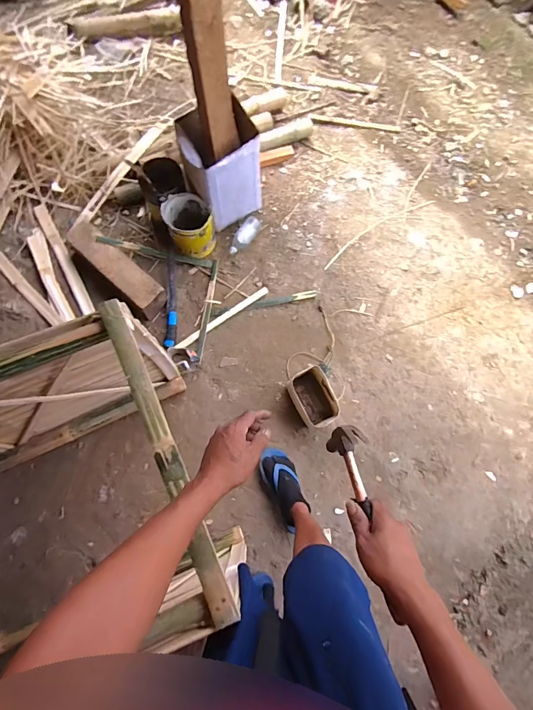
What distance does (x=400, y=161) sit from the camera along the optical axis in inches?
68.11

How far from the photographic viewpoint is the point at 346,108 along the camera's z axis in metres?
1.80

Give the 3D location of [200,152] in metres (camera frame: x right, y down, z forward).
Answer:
(-0.215, -0.663, 1.209)

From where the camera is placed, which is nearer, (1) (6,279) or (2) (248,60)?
(1) (6,279)

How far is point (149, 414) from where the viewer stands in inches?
26.38

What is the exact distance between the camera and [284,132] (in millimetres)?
1571

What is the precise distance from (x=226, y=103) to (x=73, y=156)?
729 millimetres

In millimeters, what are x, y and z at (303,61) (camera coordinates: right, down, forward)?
(190, -1504, 1887)

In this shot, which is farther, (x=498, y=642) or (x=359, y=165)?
(x=359, y=165)

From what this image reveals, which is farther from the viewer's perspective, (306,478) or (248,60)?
(248,60)

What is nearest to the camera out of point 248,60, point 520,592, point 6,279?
point 520,592

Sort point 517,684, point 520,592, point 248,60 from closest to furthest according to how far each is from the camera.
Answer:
point 517,684
point 520,592
point 248,60

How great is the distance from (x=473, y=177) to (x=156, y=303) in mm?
1553

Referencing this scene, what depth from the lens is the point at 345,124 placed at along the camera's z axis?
177.5 centimetres

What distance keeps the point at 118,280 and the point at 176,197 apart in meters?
0.38

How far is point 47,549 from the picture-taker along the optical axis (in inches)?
46.01

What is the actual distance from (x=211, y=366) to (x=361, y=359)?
55.5 centimetres

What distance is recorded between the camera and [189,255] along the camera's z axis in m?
1.45

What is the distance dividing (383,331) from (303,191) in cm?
70.1

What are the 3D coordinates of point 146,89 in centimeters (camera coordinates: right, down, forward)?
(-57.8, -127.8, 177.7)

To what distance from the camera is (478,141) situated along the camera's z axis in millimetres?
1781

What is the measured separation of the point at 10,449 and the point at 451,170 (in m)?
2.11

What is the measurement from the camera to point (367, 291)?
57.74 inches
